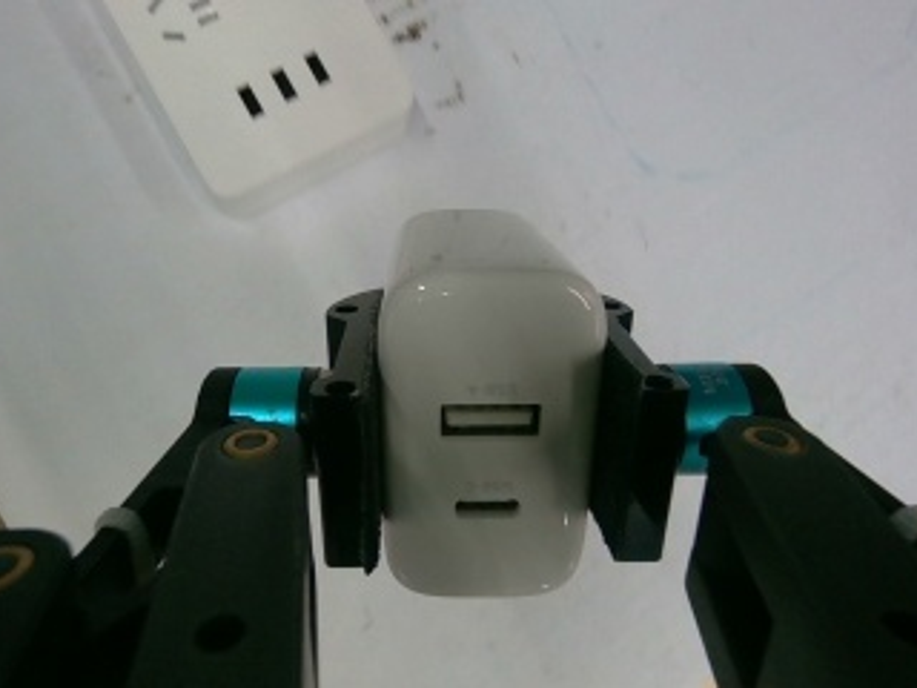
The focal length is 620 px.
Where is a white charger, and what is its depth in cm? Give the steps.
Position in the image: (491, 316)
Endpoints: (382, 402), (597, 402)
Span in pixels = 597 - 382 = 215 px
True span: about 3.2 cm
Distance from the camera = focal length * true span / span in pixels = 620 * 3.2 / 215 = 9.2 cm
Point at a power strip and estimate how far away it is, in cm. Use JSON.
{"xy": [276, 78], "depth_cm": 22.9}
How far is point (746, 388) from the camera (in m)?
0.09
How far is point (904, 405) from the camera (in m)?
0.29
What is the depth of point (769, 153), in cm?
28.7
